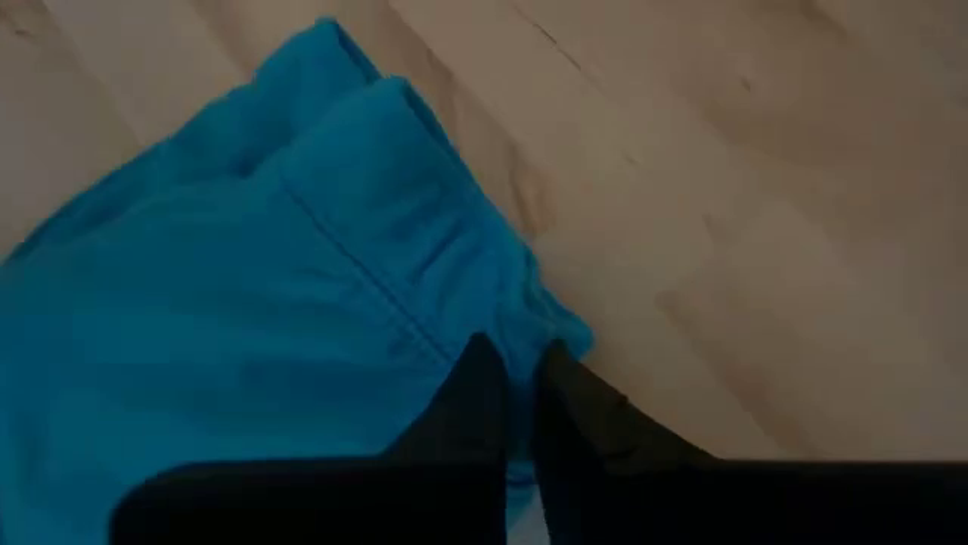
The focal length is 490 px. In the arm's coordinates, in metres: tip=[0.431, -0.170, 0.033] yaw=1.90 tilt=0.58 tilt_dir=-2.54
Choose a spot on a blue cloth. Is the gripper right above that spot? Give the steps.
Blue cloth: pixel (250, 295)
Spot straight below the gripper: (542, 367)
Gap right in the image ~ -0.080 m
Gap up in the image ~ 0.020 m
Image right, in the arm's axes = (cos(yaw), sin(yaw)) = (cos(1.90), sin(1.90)) = (-0.323, 0.946)
Image up, in the arm's axes = (-sin(yaw), cos(yaw)) = (-0.946, -0.323)
Move = gap right * image right + gap up * image up = -0.080 * (-0.323, 0.946) + 0.020 * (-0.946, -0.323) = (0.007, -0.082) m
Goal = tip + move = (0.431, -0.170) + (0.007, -0.082) = (0.438, -0.252) m
Length of the move = sqrt(0.007**2 + (-0.082)**2) = 0.082 m
Lined up (within 0.02 m)? 0.082 >= 0.02, so no
